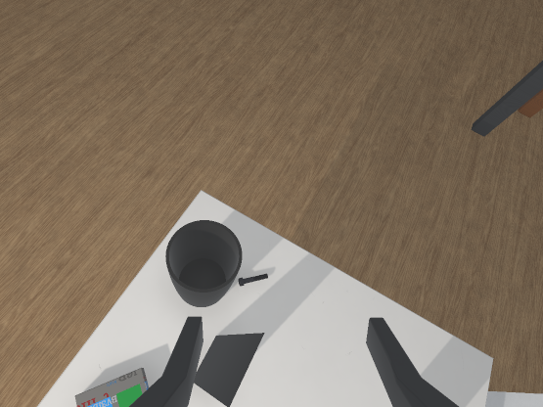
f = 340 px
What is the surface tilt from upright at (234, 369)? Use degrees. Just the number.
11
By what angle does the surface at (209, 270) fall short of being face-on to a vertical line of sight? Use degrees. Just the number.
0
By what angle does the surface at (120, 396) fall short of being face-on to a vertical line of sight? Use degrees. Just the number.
0
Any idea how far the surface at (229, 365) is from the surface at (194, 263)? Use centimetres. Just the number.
20.3
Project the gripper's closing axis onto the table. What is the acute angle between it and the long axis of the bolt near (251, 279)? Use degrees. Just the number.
16
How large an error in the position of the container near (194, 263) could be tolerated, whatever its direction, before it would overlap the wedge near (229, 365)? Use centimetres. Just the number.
4.2
